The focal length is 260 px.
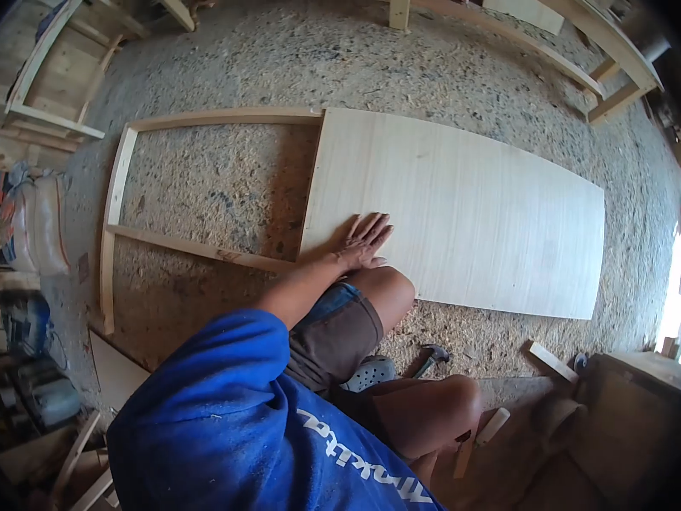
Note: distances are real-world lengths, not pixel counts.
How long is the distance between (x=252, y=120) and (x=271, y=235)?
394 mm

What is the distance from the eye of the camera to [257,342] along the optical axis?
0.253 metres

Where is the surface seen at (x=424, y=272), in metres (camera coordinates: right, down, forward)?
(0.215, 0.045, 0.647)

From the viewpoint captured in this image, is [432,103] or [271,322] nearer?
[271,322]

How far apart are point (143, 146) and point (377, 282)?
107.9 cm

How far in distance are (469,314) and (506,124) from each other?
2.118 feet

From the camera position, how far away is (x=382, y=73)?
0.709 m

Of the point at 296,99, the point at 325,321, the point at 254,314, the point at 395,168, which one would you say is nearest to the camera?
the point at 254,314

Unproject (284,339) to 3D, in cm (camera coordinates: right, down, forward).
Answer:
(-6.8, 10.3, 30.4)

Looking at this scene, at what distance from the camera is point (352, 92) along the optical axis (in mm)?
716

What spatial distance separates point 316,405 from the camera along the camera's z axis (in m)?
0.304

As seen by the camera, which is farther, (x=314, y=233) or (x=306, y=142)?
(x=306, y=142)

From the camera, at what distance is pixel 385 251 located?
645mm

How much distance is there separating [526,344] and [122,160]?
169.1 centimetres

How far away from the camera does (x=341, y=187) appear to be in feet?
2.147

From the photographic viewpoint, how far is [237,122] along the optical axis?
29.42 inches

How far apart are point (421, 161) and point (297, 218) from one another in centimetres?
38.1

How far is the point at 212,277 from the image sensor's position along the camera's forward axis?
2.525 ft

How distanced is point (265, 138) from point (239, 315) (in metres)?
0.648

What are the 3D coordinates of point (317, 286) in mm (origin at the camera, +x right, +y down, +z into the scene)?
(-39, 55, 455)

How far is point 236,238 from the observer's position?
0.759 m

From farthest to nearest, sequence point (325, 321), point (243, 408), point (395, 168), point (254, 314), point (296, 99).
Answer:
point (296, 99), point (395, 168), point (325, 321), point (254, 314), point (243, 408)

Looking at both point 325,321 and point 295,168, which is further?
point 295,168
